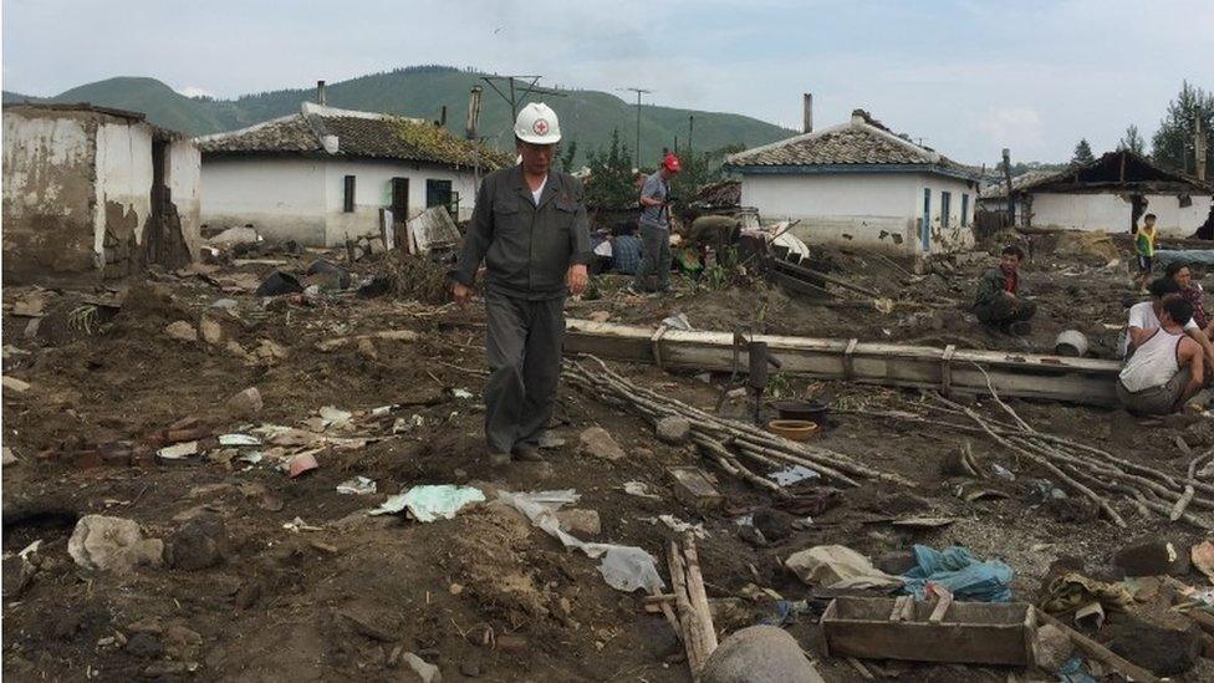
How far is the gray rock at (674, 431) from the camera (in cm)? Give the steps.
Opposite edges: (654, 429), (690, 429)
True size: about 21.9 cm
Size in the image = 690 - 654 = 36 px
Focal length: about 1040 px
Depth = focal length * true size / size in the image = 1040 * 21.9 / 36 = 632.7 cm
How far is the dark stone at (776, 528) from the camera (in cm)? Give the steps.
Opposite edges: (755, 526), (793, 526)
True size: about 19.8 cm
Size in the image = 793 - 755 = 38 px
Depth = focal length * true size / size in the image = 1040 * 19.8 / 38 = 541.9 cm
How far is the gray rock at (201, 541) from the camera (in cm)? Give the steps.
Opposite edges: (168, 541), (227, 541)
True size: about 23.5 cm
Size in the image = 227 - 168 = 59 px
Depth = focal length * true size / size in the image = 1040 * 23.5 / 59 = 414.2 cm
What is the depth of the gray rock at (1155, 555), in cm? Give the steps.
Opposite edges: (1113, 558), (1188, 555)
True size: about 33.4 cm
Size in the image = sqrt((1188 - 1113)^2 + (558 - 555)^2) = 75 px
Depth = focal length * true size / size in the image = 1040 * 33.4 / 75 = 463.1 cm
